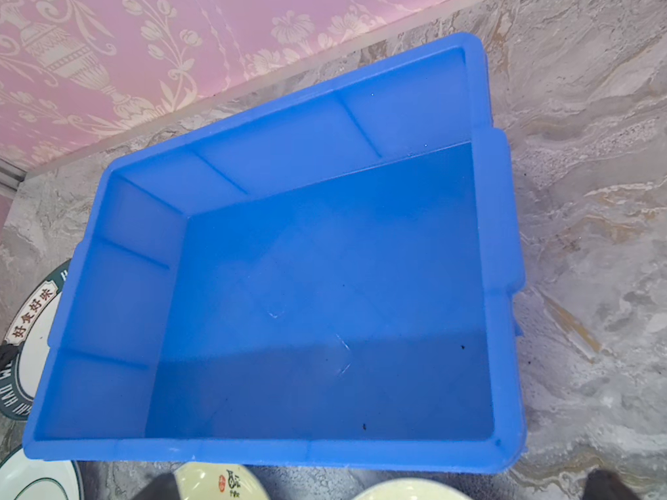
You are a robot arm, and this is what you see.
1. Please give distance of the bin at x=325, y=447 from the spot at x=281, y=101.
roughly 23.9 cm
2. the spot at x=279, y=218 further from lens than the bin at x=325, y=447
yes
3. Measure the straight-line distance from the spot at x=578, y=268 to the spot at x=123, y=337.
roughly 38.4 cm
4. How far is the spot at x=10, y=250 located from the spot at x=122, y=401?
roughly 43.0 cm
5. Find the depth of the spot at x=281, y=101.
roughly 35.0 cm
6. Between the spot at x=122, y=401 and the spot at x=94, y=142, which is further from where the shot was taken?
the spot at x=94, y=142
7. Check whether the spot at x=10, y=250 lies at a greater depth than the spot at x=123, y=337.
yes
8. What is the distance between the camera and the spot at x=578, y=268?
roughly 28.3 cm
